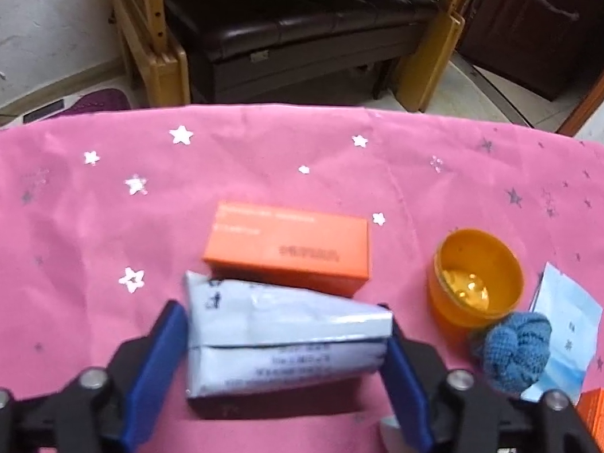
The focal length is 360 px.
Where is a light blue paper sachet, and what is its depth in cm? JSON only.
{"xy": [570, 330], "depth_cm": 12.3}
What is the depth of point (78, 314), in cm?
11.8
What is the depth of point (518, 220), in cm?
16.6
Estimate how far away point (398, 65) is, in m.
1.233
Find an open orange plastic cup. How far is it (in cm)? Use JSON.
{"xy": [475, 284], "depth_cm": 14.0}
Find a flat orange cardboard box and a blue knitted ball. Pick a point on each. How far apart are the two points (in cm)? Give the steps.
Flat orange cardboard box: at (289, 244), depth ~ 11.8 cm
Blue knitted ball: at (515, 346), depth ~ 10.4 cm
Gap across the image ~ 9.2 cm
Depth gap = 11.8 - 10.4 = 1.4 cm
Distance = sqrt(gap across the image**2 + depth gap**2) = sqrt(9.2**2 + 1.4**2) = 9.3 cm
